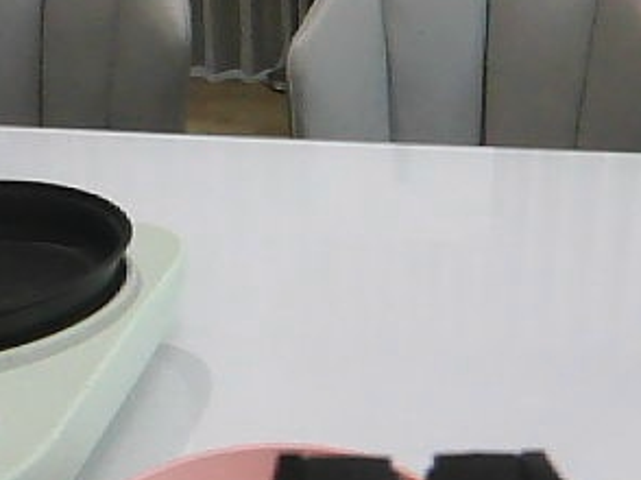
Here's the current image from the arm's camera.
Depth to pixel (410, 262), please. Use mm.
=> About 686 mm.
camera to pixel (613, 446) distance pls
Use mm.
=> About 492 mm.
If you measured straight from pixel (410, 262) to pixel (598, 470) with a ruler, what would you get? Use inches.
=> About 9.4 in.
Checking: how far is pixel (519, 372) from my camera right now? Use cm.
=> About 55.7 cm.
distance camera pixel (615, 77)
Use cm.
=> About 124.7 cm.
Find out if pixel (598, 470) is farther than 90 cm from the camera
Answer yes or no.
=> No.
